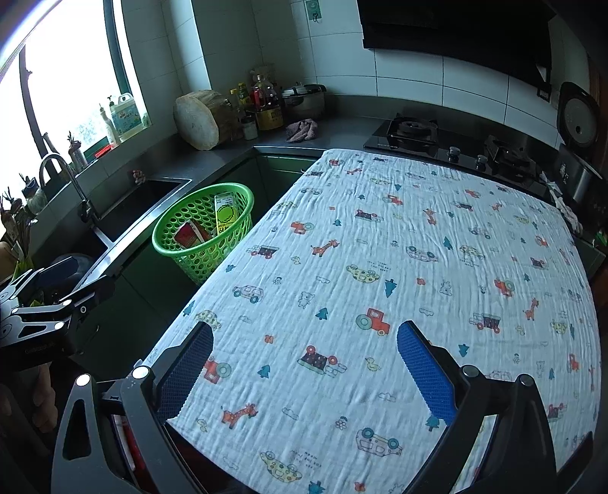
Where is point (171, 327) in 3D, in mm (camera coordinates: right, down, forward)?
(-212, 110, 321)

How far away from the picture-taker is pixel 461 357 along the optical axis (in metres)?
0.227

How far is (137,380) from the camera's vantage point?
0.194 ft

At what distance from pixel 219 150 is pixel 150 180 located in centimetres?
35.1

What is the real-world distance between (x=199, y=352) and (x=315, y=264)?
287 millimetres

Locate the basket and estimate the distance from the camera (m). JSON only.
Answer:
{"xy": [202, 234], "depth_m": 0.500}

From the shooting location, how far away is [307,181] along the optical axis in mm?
557

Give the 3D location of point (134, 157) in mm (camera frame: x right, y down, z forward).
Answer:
(-818, -490, 836)

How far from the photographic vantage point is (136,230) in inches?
22.60

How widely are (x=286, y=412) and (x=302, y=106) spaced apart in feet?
3.722

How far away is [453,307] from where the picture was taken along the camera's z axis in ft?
0.903

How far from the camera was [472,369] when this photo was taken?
0.064 meters

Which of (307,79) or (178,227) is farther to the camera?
(307,79)

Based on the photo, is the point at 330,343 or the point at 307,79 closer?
the point at 330,343

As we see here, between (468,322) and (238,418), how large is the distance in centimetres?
32.3

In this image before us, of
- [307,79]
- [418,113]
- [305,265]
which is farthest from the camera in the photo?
[307,79]

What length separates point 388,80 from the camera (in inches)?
32.51

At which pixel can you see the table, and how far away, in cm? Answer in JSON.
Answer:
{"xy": [379, 266], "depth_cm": 34.8}

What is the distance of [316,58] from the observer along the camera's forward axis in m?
0.880
